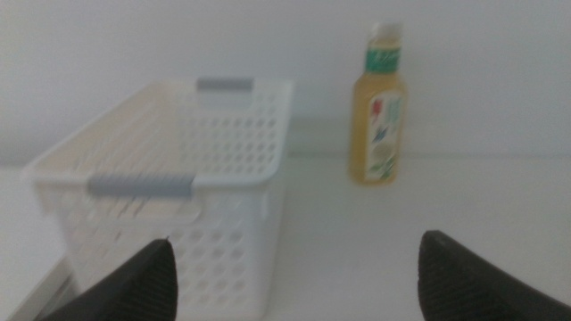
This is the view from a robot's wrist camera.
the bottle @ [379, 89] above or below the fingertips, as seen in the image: above
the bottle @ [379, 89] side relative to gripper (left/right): right
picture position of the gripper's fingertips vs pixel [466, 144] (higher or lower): lower
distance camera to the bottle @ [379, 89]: 47.7 centimetres
